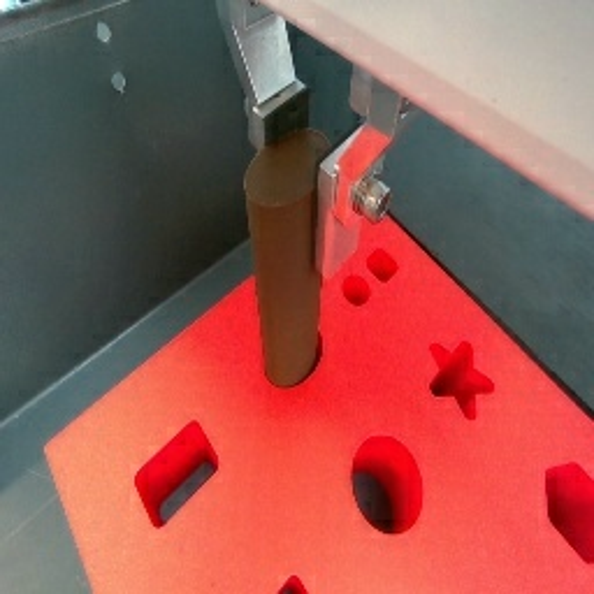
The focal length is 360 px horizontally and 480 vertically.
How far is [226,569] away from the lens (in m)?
0.156

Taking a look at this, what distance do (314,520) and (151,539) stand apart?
7.3 cm

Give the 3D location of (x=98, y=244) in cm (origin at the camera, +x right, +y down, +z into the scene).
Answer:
(-12.1, -2.5, 22.6)

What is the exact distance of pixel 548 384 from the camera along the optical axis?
204mm

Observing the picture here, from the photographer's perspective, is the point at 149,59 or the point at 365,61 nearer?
the point at 365,61

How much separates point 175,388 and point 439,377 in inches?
6.04

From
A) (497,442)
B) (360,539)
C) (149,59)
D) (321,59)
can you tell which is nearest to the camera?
(360,539)

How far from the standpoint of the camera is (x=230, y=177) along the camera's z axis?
273 millimetres

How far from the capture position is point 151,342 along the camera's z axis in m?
0.255

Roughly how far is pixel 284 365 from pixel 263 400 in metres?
0.021

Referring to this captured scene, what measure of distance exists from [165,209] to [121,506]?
0.144 m

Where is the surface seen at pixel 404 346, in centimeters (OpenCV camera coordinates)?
(6.7, 2.2, 21.0)

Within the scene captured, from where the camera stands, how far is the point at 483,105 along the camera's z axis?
67 millimetres

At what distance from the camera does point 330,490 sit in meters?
0.173

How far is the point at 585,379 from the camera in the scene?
0.811ft

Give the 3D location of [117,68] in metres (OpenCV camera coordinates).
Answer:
(-0.097, -0.096, 0.200)

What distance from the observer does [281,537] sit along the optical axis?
0.163m

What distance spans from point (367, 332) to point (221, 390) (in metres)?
0.087

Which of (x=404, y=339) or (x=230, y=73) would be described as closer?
(x=404, y=339)

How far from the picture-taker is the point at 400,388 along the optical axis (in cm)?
19.8

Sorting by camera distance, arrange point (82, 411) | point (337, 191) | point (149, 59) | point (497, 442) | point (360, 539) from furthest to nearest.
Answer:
point (82, 411) → point (149, 59) → point (497, 442) → point (360, 539) → point (337, 191)

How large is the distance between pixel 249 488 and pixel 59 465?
0.092 meters

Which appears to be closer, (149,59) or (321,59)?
(149,59)
